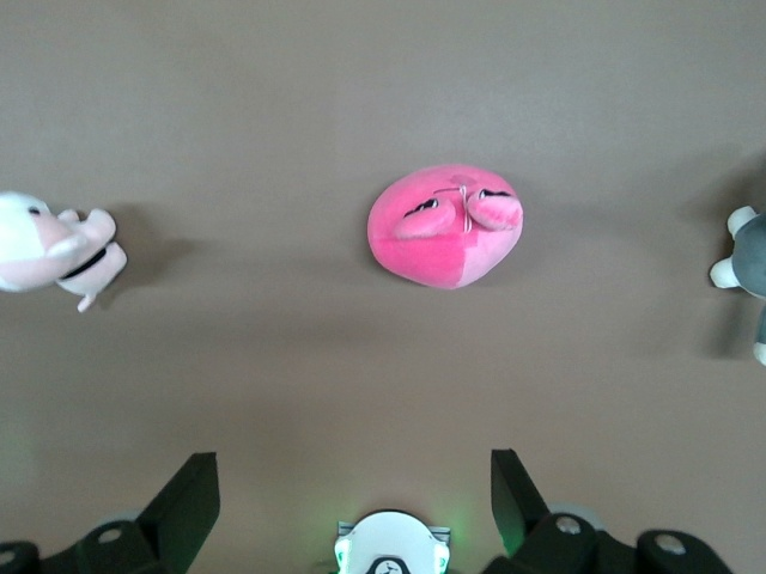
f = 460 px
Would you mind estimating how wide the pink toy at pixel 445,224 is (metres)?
~0.174 m.
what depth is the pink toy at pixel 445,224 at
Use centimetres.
~46.3 cm.
